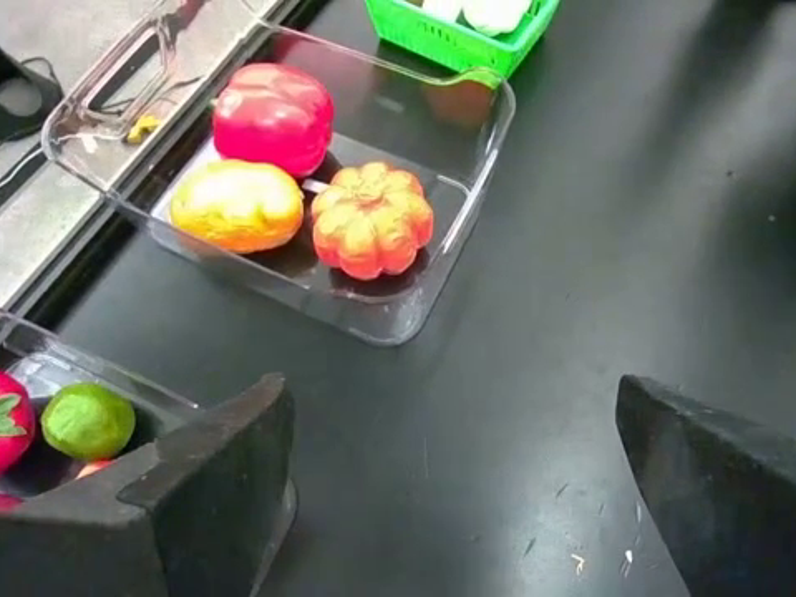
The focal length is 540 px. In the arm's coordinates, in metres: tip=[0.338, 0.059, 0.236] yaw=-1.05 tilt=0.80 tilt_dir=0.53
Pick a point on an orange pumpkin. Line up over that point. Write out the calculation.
Orange pumpkin: pixel (370, 213)
Going straight down, the gripper lands at: (434, 506)
Error right in the picture ≈ -0.039 m
Error up in the picture ≈ 0.170 m
Picture right, in the arm's axes = (cos(yaw), sin(yaw)) = (cos(-1.05), sin(-1.05)) = (0.498, -0.867)
Picture up, in the arm's axes = (-sin(yaw), cos(yaw)) = (0.867, 0.498)
Move = error right × picture right + error up × picture up = -0.039 × (0.498, -0.867) + 0.170 × (0.867, 0.498) = (0.128, 0.118) m
New position = tip + move = (0.338, 0.059) + (0.128, 0.118) = (0.466, 0.177) m
Distance to move = √(0.128² + 0.118²) = 0.174 m
Lined up before moving (within 0.02 m)? 0.174 ≥ 0.02, so no
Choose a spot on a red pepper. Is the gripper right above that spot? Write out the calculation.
Red pepper: pixel (271, 123)
Going straight down, the gripper lands at: (434, 506)
Error right in the picture ≈ -0.108 m
Error up in the picture ≈ 0.240 m
Picture right, in the arm's axes = (cos(yaw), sin(yaw)) = (cos(-1.05), sin(-1.05)) = (0.498, -0.867)
Picture up, in the arm's axes = (-sin(yaw), cos(yaw)) = (0.867, 0.498)
Move = error right × picture right + error up × picture up = -0.108 × (0.498, -0.867) + 0.240 × (0.867, 0.498) = (0.154, 0.213) m
New position = tip + move = (0.338, 0.059) + (0.154, 0.213) = (0.492, 0.272) m
Distance to move = √(0.154² + 0.213²) = 0.263 m
Lined up (within 0.02 m)? 0.263 ≥ 0.02, so no
